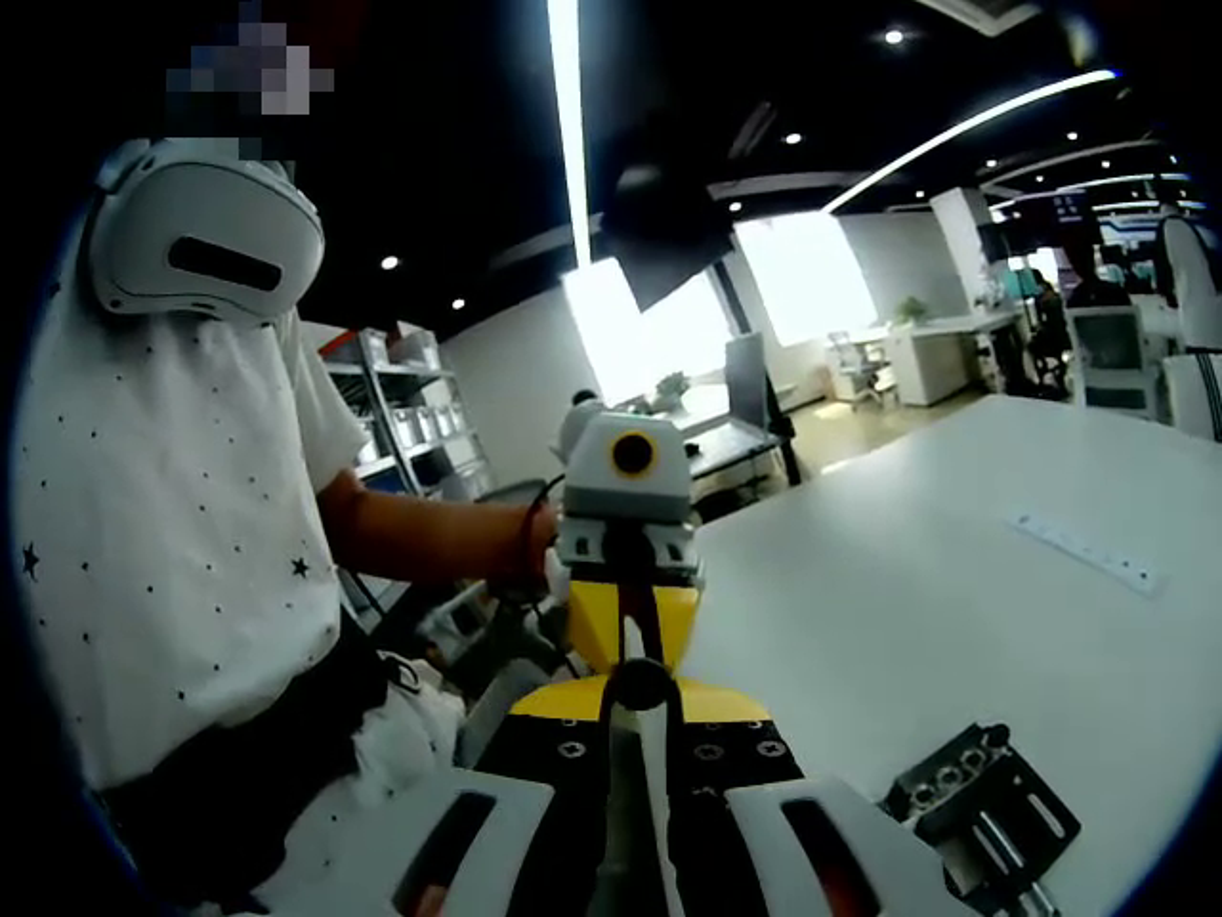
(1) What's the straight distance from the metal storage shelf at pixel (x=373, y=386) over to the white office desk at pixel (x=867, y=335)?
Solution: About 456.6 cm
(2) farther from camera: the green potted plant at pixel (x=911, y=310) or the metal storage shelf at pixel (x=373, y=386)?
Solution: The green potted plant
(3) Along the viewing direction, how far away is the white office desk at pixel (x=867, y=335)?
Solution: About 371.6 cm
